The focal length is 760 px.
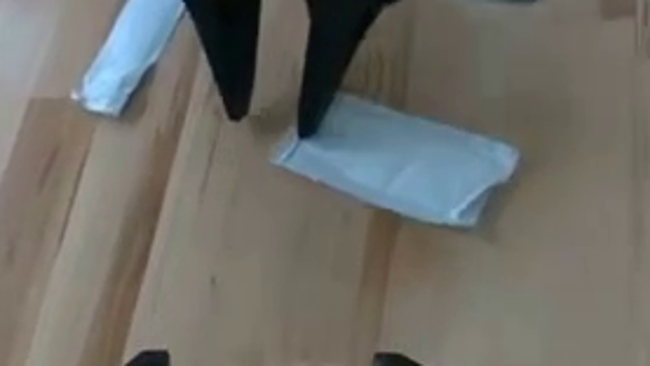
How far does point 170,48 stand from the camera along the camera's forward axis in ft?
1.19

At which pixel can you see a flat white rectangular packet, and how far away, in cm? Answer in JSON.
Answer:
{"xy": [393, 160], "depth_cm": 30.3}

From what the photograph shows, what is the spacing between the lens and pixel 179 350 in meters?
0.28

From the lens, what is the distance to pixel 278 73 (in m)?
0.34

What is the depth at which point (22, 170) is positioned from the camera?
346mm

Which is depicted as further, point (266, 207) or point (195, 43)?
point (195, 43)

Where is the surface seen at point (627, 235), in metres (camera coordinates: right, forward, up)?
(0.099, 0.271, -0.019)

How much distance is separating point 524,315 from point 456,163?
2.52 inches

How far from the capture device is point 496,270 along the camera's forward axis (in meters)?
0.27

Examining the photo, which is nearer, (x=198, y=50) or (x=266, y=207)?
(x=266, y=207)

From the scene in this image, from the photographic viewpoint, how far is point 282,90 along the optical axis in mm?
335

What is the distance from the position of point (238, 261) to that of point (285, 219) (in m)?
0.03

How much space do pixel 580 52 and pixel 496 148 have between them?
5.2 cm

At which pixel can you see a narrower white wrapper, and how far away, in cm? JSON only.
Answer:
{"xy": [132, 43], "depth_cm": 36.9}

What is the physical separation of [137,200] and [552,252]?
0.17 metres

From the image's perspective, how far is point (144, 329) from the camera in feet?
0.95

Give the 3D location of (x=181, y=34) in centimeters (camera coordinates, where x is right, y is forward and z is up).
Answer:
(-6.9, 36.5, 7.1)

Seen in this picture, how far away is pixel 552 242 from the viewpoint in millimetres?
275

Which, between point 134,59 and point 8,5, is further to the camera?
point 8,5
